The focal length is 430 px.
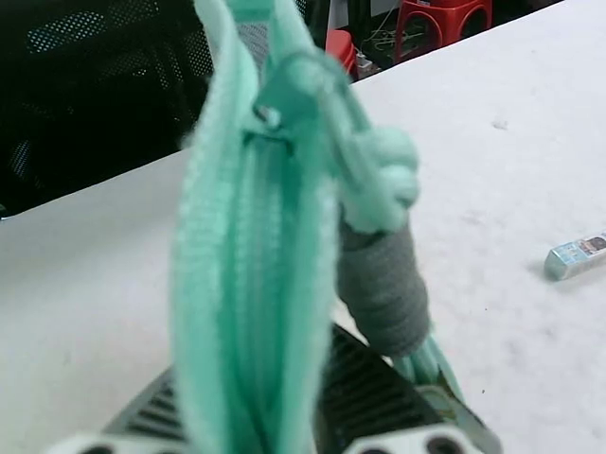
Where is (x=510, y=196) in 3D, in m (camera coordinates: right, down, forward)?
(0.159, -0.023, 0.330)

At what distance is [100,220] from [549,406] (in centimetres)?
34.8

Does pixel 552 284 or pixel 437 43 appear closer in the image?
pixel 552 284

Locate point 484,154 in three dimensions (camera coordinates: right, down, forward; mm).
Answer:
(154, -62, 369)

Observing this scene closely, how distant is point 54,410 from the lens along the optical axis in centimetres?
26.2

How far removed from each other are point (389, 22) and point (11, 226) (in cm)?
182.8

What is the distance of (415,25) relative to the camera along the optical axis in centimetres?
147.6

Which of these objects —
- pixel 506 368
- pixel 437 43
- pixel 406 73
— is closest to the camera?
pixel 506 368

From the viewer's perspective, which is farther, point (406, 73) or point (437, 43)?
point (437, 43)

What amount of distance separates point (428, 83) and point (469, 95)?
47 mm

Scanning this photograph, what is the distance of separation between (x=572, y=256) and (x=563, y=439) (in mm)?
116

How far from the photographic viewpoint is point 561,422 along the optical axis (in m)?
0.219

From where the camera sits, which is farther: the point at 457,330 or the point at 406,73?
the point at 406,73

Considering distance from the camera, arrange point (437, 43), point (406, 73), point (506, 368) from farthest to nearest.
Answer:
point (437, 43), point (406, 73), point (506, 368)

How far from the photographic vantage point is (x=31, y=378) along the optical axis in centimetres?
27.8

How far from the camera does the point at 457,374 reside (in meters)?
0.244

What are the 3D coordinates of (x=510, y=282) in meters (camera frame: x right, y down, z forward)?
(0.134, 0.036, 0.280)

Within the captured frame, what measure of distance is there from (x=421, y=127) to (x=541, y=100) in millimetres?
117

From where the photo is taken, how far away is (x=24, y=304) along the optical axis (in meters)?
0.318

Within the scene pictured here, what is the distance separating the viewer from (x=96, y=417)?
0.256 m

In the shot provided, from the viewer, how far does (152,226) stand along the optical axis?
35.4 centimetres

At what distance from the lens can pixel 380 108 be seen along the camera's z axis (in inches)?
17.31

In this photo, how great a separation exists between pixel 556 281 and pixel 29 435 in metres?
0.338
